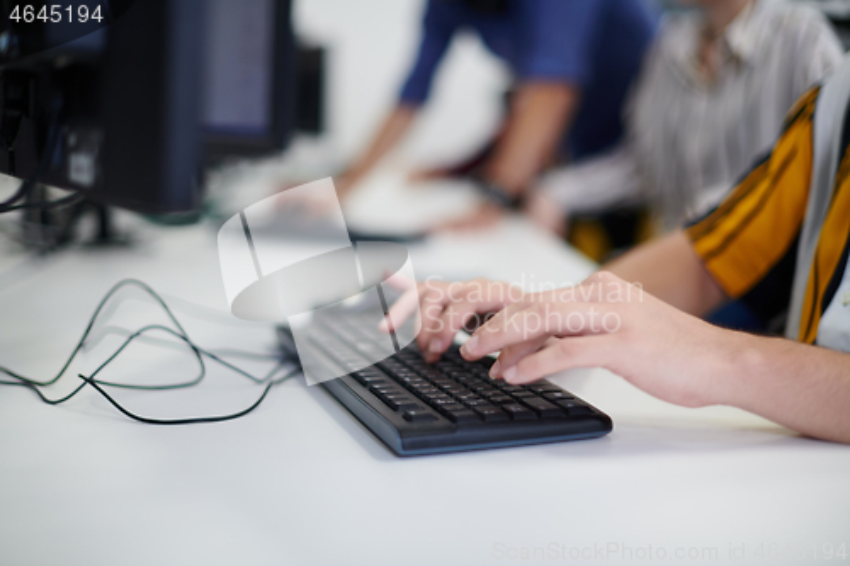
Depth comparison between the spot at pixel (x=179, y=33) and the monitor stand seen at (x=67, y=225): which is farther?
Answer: the monitor stand seen at (x=67, y=225)
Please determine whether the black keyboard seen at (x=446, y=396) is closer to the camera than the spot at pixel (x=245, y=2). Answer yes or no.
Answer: yes
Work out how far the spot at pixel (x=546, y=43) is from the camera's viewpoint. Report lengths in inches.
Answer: approx. 73.5 in
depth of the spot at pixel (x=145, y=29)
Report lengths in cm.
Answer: approx. 87.7 cm
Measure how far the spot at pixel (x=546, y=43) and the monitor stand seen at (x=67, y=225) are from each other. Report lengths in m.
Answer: approx. 0.881 m
